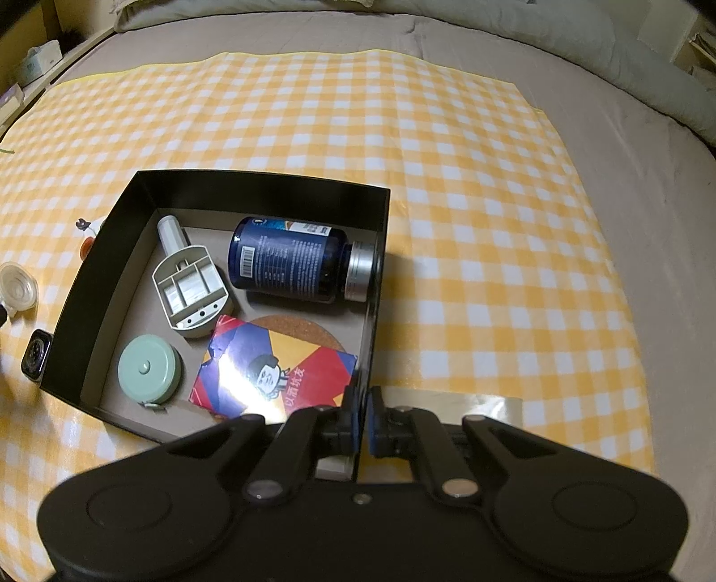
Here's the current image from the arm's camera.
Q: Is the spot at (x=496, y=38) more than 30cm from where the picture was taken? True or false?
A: true
